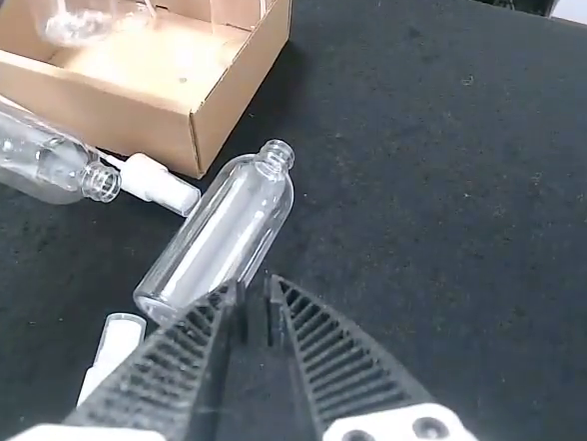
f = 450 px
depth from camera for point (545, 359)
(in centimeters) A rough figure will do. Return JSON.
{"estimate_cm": 21}
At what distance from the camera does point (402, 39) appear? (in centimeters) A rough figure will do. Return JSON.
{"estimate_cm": 32}
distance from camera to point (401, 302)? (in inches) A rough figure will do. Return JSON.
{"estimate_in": 9}
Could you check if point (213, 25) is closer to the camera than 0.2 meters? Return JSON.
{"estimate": false}
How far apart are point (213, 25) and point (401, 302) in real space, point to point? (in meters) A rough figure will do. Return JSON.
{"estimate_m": 0.23}
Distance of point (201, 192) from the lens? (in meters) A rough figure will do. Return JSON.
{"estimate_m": 0.25}
